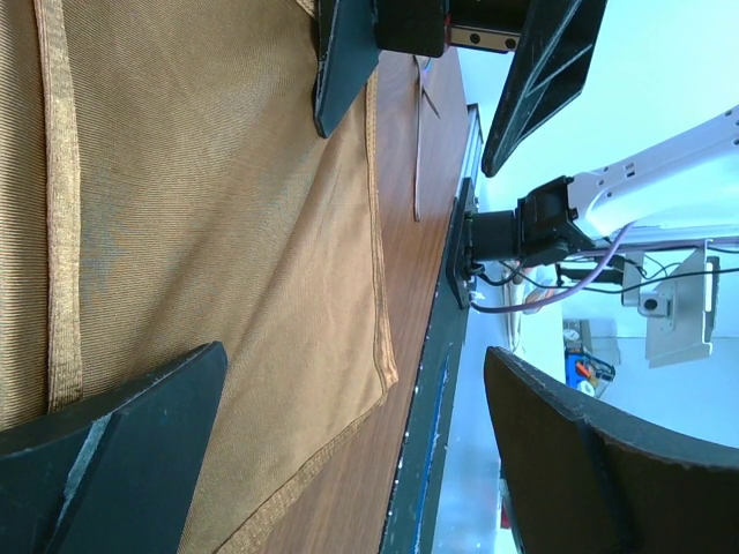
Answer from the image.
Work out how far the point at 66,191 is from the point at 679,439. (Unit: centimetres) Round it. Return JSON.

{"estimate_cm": 15}

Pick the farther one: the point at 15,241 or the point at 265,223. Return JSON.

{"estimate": "point at 265,223"}

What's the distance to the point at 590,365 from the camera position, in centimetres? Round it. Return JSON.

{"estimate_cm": 299}

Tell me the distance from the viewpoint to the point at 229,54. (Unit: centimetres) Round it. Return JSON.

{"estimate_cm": 18}

